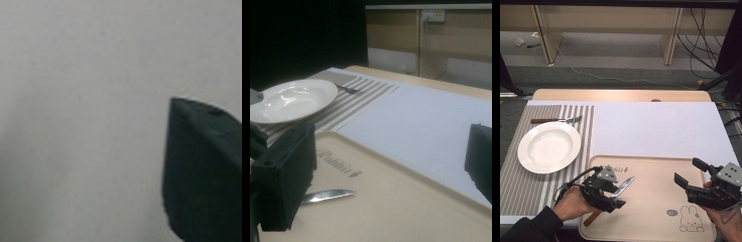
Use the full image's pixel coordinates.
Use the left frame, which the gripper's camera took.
Q1. 30 cm — is point 42,37 closer than that to the camera? Return a boolean.
A1. True

Q2. What distance is there between point 42,128 and point 53,44? In centimetres, please. A rough figure will do.
A2. approx 3 cm

Q3. Figure out whether point 37,110 or point 190,199 is nearer the camera.
A3. Point 190,199 is in front.

Q4. depth of point 39,5
In centimetres, please. A rough figure will do.
A4. Around 16 cm.

Q5. If I'm looking through this camera, how far away is point 42,128? In centimetres, please. A rough figure will do.
A5. 15 cm, roughly.

